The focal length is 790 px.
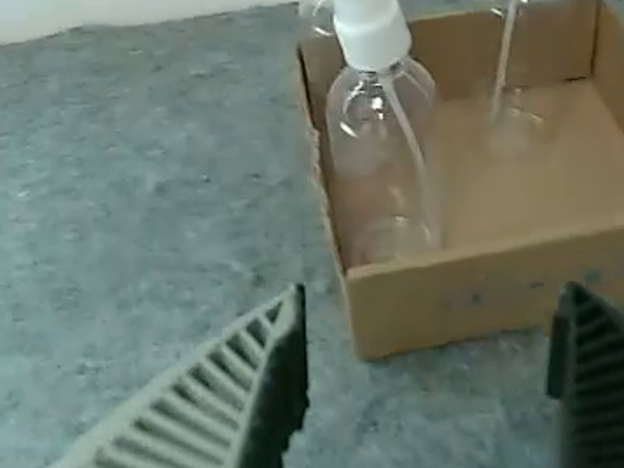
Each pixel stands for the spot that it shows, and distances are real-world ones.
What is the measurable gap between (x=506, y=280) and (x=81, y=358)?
176 mm

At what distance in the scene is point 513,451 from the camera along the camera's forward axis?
0.28 meters

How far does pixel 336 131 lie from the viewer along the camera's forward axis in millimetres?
293

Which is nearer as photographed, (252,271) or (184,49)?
(252,271)

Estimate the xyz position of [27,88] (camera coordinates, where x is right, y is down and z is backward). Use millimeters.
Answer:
(-167, -86, -478)

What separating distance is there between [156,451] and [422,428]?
0.21 meters

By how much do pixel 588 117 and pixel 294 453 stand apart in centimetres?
22.7

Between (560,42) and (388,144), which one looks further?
(560,42)

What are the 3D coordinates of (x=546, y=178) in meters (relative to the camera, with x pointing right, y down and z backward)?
(0.113, -0.026, -0.370)

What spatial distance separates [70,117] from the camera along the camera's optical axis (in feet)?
1.49

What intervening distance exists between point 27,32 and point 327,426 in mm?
349

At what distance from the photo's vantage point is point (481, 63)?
402 mm

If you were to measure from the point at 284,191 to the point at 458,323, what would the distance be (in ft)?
0.41

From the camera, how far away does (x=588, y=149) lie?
0.38 metres

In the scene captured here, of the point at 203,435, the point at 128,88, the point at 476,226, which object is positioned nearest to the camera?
the point at 203,435

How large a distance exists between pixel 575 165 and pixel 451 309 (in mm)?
125

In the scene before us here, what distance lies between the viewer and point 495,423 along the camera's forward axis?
0.29 m

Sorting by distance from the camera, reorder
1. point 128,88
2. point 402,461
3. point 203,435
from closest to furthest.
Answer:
point 203,435
point 402,461
point 128,88

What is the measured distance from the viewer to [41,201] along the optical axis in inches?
16.06

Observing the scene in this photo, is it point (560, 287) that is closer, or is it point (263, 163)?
point (560, 287)

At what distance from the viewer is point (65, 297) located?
0.36 meters

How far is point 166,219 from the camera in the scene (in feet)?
1.27

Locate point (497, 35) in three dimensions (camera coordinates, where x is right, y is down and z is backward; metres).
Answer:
(0.094, -0.101, -0.389)
